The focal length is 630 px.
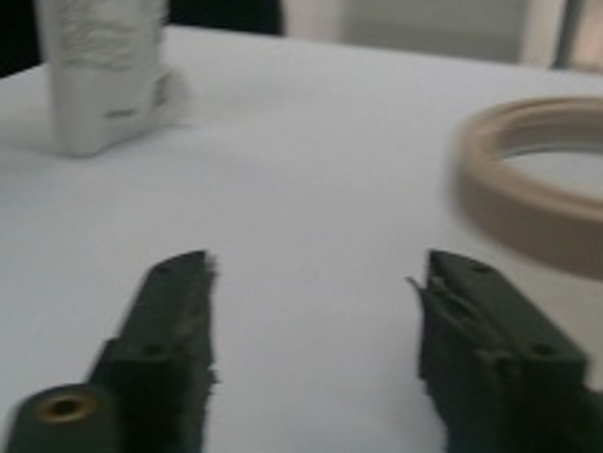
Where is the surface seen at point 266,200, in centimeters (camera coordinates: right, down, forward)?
(-1.9, -1.4, 34.2)

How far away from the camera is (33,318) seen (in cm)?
25.5

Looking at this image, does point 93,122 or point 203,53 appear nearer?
point 93,122

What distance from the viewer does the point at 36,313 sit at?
25.8 centimetres

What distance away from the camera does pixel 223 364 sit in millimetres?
232

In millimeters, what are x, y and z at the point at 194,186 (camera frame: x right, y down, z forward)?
(-61, -23, 357)

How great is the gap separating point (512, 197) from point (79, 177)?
0.934 ft

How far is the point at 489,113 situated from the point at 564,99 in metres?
0.03

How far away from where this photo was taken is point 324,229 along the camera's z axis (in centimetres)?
31.6

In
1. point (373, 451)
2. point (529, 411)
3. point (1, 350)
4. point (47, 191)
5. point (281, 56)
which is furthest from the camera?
point (281, 56)

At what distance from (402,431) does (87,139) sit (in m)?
0.28

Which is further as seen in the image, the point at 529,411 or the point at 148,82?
the point at 148,82

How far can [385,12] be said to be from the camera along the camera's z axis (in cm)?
185.0

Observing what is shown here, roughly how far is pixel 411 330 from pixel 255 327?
6.2 centimetres

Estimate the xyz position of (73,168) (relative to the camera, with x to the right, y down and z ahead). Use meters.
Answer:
(-0.139, -0.035, 0.378)

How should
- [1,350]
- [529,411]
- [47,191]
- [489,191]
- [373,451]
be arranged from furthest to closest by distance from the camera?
1. [47,191]
2. [1,350]
3. [373,451]
4. [489,191]
5. [529,411]

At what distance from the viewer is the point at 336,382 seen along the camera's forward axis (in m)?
0.22

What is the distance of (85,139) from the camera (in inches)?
15.46

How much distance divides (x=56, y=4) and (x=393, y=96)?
241mm

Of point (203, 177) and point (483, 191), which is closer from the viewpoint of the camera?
point (483, 191)

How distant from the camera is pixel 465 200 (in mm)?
165

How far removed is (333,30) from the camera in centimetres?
194.1

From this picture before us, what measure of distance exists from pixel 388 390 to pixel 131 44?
27.0 centimetres
